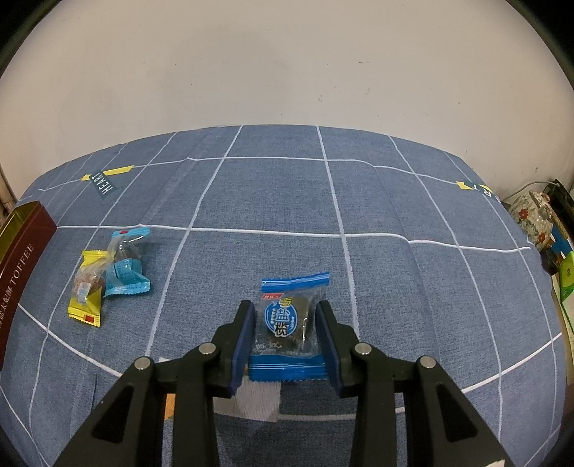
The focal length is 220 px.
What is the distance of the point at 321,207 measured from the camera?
0.627 ft

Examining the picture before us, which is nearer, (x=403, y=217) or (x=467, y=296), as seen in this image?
(x=467, y=296)

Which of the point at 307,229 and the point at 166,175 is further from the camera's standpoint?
the point at 166,175

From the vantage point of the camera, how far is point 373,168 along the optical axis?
241 millimetres

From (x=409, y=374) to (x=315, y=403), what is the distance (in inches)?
2.16

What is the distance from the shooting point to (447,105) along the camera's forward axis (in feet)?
0.813

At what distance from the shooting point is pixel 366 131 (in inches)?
12.63

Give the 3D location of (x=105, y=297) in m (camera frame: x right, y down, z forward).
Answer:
(-0.138, 0.039, 0.127)

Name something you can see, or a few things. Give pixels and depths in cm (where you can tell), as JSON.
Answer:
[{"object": "blue-edged clear candy packet", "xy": [290, 323]}, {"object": "floral jar", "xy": [531, 216]}, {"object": "yellow packet", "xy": [86, 295]}, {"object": "blue checked cloth", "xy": [395, 287], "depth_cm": 13.7}]

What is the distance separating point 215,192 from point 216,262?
0.087 m

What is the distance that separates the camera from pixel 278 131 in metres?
0.309

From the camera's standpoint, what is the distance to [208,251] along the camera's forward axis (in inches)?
6.23

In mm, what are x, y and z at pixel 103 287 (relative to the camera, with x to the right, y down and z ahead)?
(-135, 30, 124)

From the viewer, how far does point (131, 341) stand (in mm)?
109

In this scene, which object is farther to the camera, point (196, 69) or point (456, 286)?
point (196, 69)

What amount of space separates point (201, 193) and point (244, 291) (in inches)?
4.79

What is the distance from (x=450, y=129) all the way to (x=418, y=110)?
82mm

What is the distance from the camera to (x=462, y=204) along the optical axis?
0.207 m
